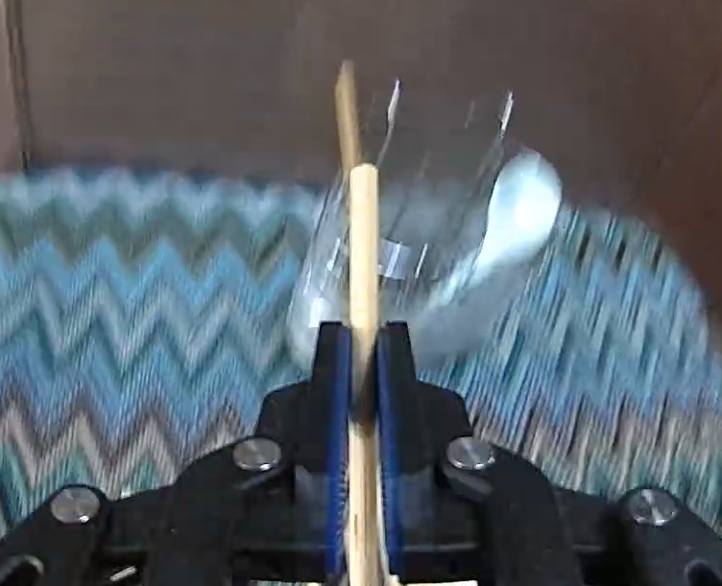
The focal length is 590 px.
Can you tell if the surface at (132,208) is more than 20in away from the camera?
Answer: no
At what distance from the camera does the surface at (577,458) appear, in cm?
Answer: 38.2cm from the camera.
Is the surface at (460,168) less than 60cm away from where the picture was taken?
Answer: yes
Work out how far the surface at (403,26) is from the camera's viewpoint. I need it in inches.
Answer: About 14.4in from the camera.
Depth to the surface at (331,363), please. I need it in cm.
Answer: About 11.4cm.
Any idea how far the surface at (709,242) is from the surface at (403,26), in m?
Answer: Estimated: 0.492m.
